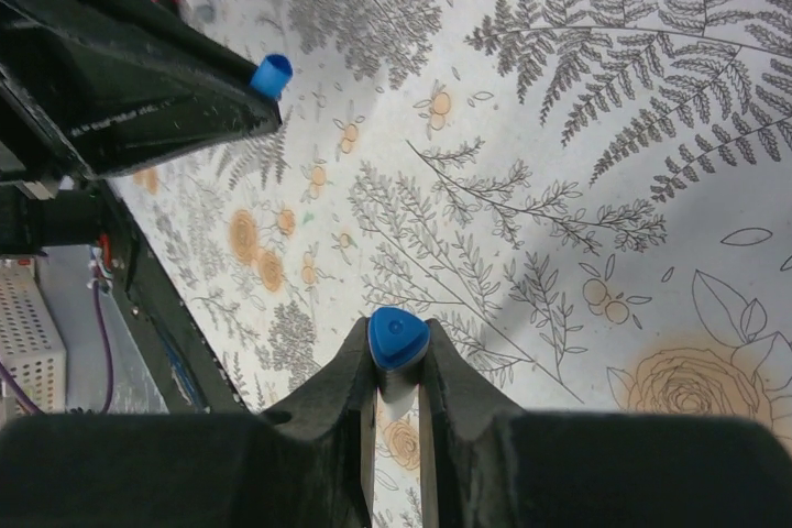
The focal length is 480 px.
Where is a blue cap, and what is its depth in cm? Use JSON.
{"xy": [272, 76], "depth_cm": 19.4}
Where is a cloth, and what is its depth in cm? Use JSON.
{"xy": [553, 171], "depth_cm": 18.1}
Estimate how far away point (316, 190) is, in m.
0.281
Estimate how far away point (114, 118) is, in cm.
18.7
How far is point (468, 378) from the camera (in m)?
0.094
